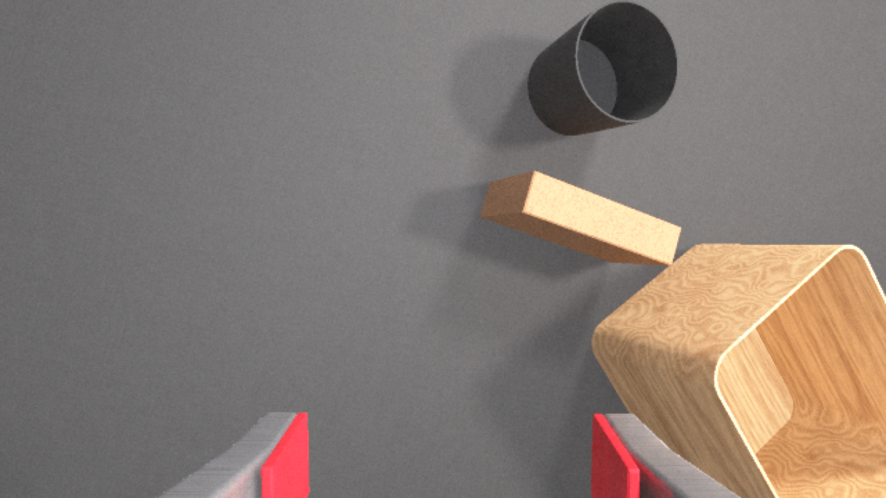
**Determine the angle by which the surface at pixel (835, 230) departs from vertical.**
About 90 degrees.

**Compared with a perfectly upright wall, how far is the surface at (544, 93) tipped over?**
About 4 degrees.

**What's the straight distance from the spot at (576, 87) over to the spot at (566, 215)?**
About 6.5cm.

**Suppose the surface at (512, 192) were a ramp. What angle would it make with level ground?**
About 90 degrees.

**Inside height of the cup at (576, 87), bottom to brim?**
About 5.0cm.

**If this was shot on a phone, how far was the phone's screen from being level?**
About 19 degrees.

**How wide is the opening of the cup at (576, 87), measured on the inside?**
About 6.0cm.

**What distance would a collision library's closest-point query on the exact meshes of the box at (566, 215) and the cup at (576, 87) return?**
About 3.9cm.

